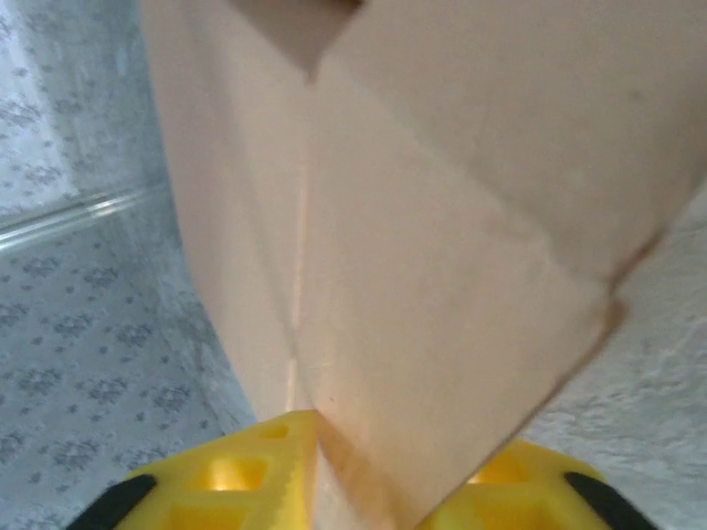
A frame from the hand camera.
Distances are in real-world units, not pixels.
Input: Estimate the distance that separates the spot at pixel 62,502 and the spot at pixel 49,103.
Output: 19.9 inches
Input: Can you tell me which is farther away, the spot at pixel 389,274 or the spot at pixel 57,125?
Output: The spot at pixel 57,125
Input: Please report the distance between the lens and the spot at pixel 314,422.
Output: 3.5 inches
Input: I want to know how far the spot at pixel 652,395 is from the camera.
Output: 3.9 inches
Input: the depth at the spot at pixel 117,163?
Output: 15.7 inches
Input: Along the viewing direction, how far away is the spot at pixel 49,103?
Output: 21.7 inches
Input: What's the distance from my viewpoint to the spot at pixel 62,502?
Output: 20.7 inches
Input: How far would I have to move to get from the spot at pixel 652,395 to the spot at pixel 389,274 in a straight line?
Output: 3.0 inches
